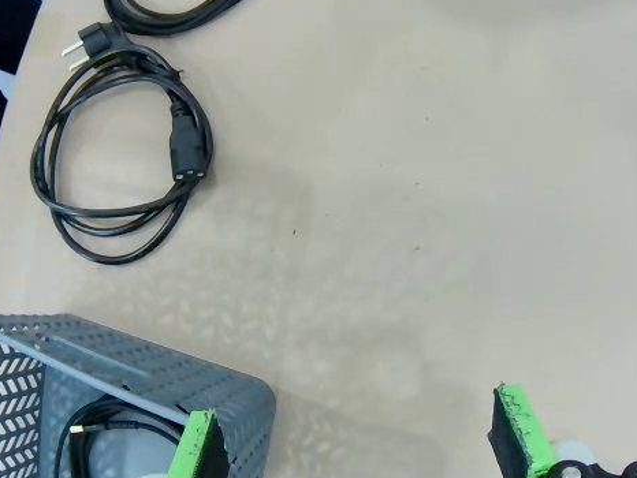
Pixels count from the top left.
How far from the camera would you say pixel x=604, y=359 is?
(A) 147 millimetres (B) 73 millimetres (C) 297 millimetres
C
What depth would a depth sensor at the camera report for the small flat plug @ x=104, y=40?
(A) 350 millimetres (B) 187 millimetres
A
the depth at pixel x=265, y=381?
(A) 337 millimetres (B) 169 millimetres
A
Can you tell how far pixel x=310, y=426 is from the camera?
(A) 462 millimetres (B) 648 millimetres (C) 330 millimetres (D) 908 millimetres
C
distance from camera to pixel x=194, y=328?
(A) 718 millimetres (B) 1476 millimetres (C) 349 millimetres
C
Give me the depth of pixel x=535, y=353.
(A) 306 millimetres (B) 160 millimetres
A
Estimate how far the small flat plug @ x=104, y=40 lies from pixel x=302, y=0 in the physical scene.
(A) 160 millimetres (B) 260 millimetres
A
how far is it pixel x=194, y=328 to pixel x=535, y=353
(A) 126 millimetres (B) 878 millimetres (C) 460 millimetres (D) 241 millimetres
D
